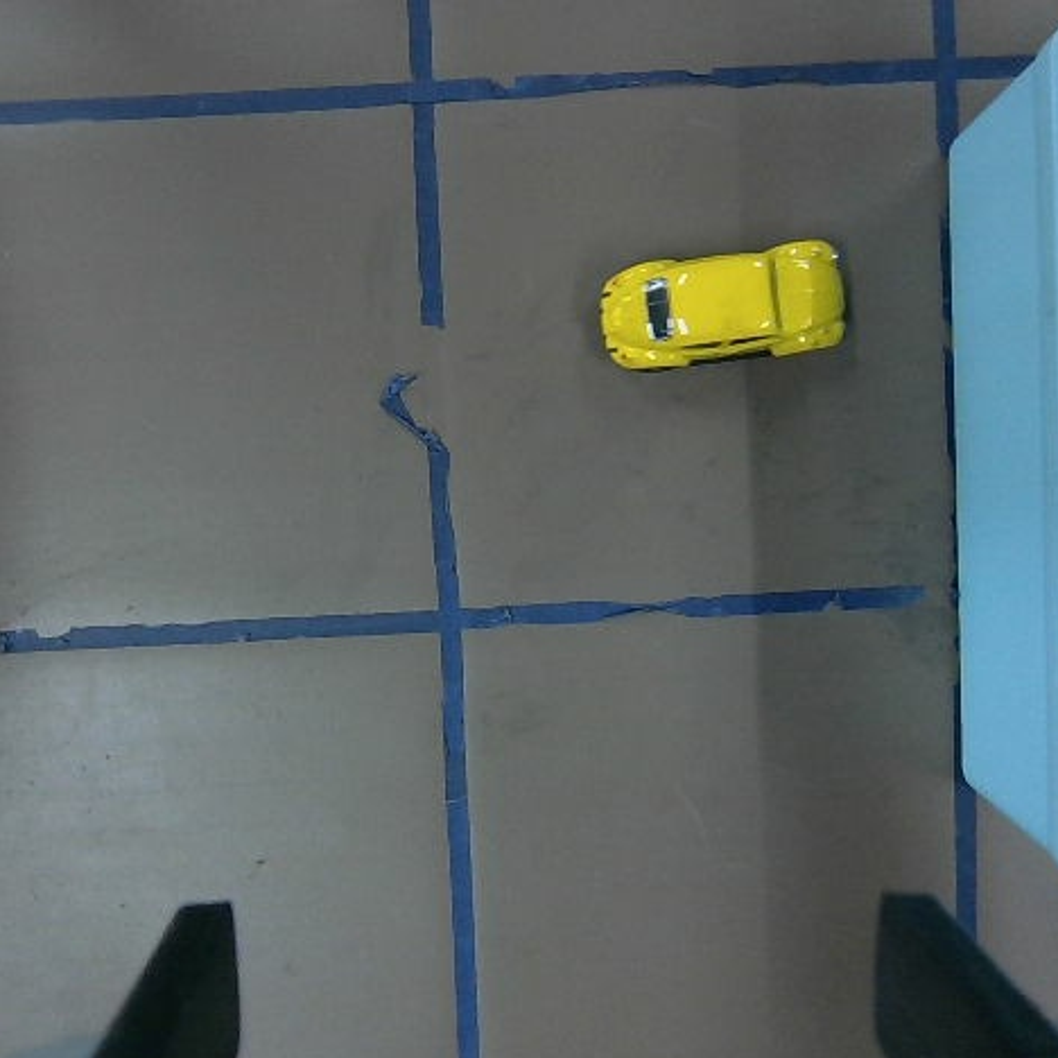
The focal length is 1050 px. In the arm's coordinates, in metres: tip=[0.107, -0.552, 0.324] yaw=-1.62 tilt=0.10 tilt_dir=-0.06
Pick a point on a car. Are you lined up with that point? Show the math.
Car: at (672, 315)
Where the gripper would land: (501, 670)
Error right in the picture ~ 0.076 m
Error up in the picture ~ 0.158 m
Picture right, in the arm's axes = (cos(yaw), sin(yaw)) = (cos(-1.62), sin(-1.62)) = (-0.049, -0.999)
Picture up, in the arm's axes = (-sin(yaw), cos(yaw)) = (0.999, -0.049)
Move = error right * picture right + error up * picture up = 0.076 * (-0.049, -0.999) + 0.158 * (0.999, -0.049) = (0.154, -0.084) m
New position = tip + move = (0.107, -0.552) + (0.154, -0.084) = (0.261, -0.636) m
Distance to move = sqrt(0.154**2 + (-0.084)**2) = 0.175 m
Lined up (within 0.02 m)? 0.175 >= 0.02, so no
